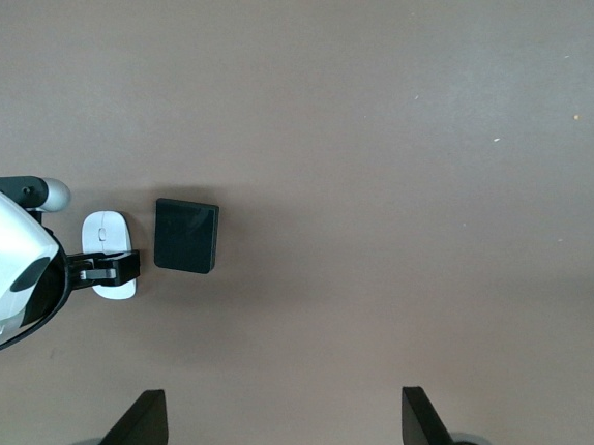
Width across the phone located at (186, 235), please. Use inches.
I'd estimate 2.9 inches.
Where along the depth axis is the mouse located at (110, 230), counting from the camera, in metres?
Approximately 0.478 metres.
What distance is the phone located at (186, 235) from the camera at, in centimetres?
Somewhere near 46.7 centimetres.
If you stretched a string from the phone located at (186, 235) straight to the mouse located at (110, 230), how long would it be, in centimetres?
Around 9.7 centimetres, point to point.
